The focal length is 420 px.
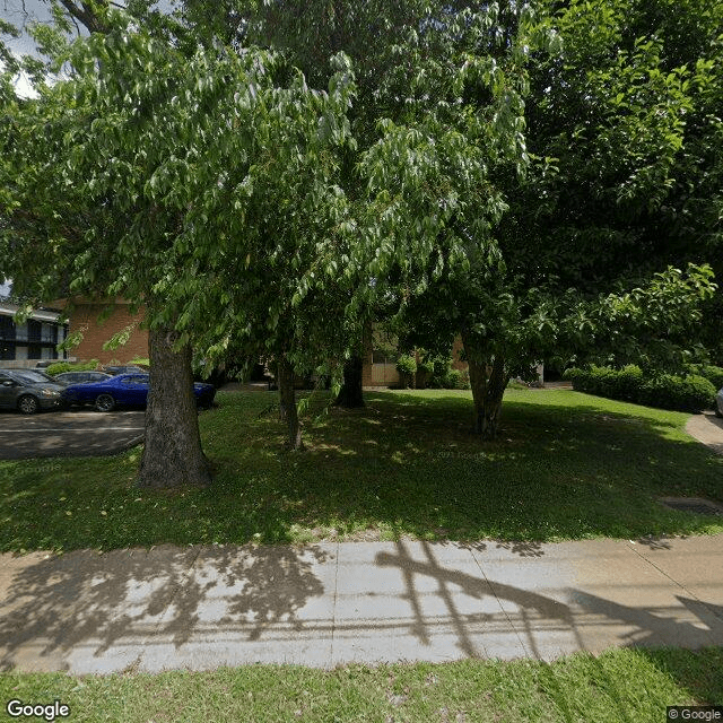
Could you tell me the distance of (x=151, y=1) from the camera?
645 cm

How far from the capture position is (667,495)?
6.71 metres

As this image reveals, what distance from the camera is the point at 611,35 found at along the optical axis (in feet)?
18.6

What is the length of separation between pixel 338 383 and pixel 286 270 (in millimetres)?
1329

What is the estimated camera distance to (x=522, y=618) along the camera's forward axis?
3.62 m

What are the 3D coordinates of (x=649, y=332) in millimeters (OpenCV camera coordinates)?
(3919, -393, 5723)

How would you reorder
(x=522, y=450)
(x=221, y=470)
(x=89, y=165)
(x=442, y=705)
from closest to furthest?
(x=442, y=705) → (x=89, y=165) → (x=221, y=470) → (x=522, y=450)

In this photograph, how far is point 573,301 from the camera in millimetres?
5301

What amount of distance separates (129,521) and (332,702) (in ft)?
12.5

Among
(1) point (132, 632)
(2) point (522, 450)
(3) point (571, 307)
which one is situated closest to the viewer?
(1) point (132, 632)

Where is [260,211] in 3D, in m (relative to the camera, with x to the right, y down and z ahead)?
(-0.93, -1.38, 3.87)

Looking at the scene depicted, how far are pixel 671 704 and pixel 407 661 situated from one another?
1752mm

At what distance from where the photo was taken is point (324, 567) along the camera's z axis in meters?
4.45

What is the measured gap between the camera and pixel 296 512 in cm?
573

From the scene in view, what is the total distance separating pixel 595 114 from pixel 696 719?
22.3 feet

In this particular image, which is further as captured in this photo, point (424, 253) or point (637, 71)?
point (637, 71)

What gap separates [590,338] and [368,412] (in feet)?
26.9

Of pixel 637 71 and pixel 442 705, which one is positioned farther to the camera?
pixel 637 71

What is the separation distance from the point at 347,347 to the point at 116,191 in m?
2.64

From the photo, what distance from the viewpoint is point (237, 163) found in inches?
129

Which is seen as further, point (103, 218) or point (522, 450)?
point (522, 450)

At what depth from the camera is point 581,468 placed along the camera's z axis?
25.0 feet

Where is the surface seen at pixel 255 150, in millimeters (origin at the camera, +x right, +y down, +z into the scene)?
(-921, -1838, 3662)
